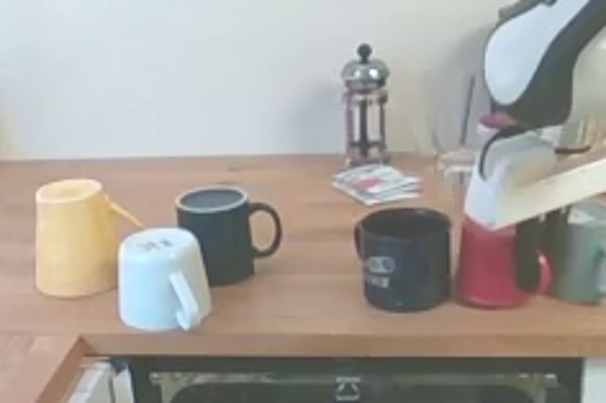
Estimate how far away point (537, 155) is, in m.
0.93
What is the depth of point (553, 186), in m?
0.96
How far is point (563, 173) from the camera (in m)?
0.96
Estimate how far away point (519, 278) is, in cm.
104.4
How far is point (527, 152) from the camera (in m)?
0.92
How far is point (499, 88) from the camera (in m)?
0.81
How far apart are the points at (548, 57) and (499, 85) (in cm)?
5.3
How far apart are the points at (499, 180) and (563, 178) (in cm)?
9.1
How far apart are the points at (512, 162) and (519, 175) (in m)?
0.02
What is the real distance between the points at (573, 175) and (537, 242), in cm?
7.4
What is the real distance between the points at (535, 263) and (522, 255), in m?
0.02
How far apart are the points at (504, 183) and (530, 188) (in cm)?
4.0
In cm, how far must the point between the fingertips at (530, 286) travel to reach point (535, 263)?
4.1
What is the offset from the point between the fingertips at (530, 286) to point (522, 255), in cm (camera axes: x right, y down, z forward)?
-1.4, -3.1, -2.4
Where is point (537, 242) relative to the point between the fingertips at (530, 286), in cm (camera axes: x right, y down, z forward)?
-0.5, -4.3, -4.7
